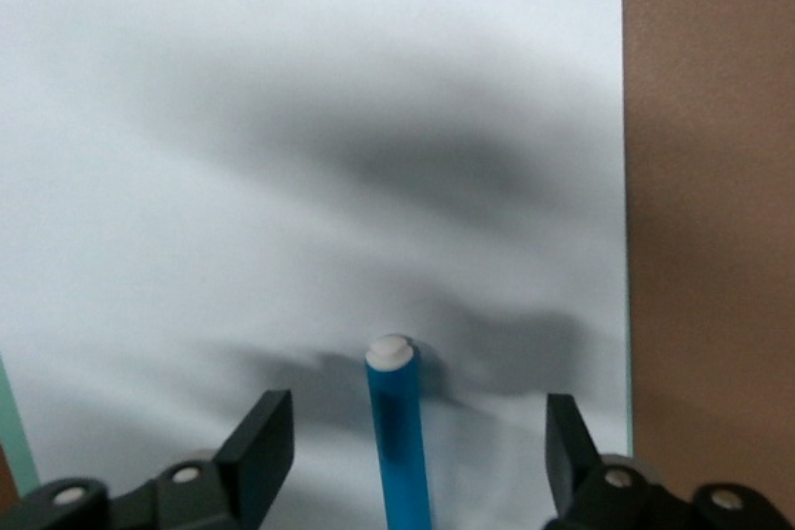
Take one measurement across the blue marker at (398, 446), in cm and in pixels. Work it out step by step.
Real size ≈ 1.5 cm
Edges: (377, 448), (423, 444)
Apparent size = √((423 − 377)² + (448 − 444)²) = 46 px
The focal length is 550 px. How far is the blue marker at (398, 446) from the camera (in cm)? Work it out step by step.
Distance = focal length × real size ÷ apparent size = 550 × 1.5 ÷ 46 = 17.9 cm
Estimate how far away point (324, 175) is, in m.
0.17
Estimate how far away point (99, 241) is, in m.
0.17
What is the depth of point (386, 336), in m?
0.18
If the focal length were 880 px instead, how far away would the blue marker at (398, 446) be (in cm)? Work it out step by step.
Distance = focal length × real size ÷ apparent size = 880 × 1.5 ÷ 46 = 28.7 cm
